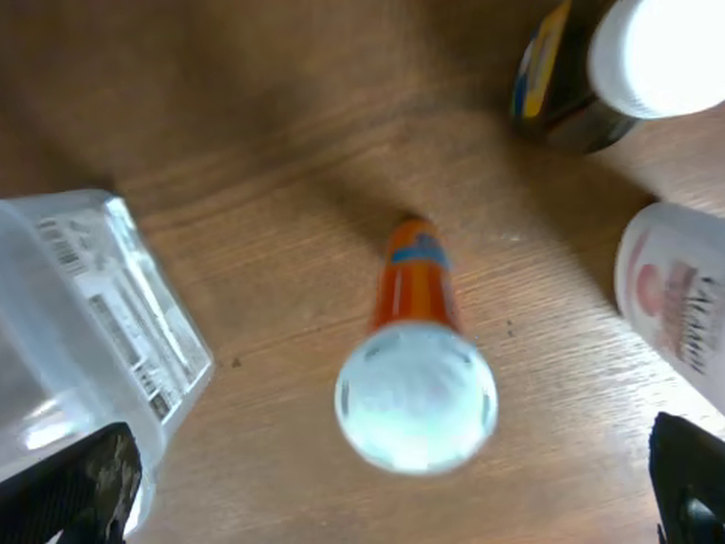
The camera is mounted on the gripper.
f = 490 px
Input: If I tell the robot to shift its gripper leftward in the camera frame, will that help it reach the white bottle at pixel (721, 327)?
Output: no
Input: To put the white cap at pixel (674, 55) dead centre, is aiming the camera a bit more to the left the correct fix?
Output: no
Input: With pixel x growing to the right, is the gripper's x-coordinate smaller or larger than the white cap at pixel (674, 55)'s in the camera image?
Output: smaller
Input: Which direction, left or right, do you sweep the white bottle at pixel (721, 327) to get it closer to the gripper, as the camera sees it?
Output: left
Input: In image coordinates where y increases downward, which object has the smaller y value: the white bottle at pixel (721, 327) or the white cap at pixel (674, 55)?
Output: the white cap
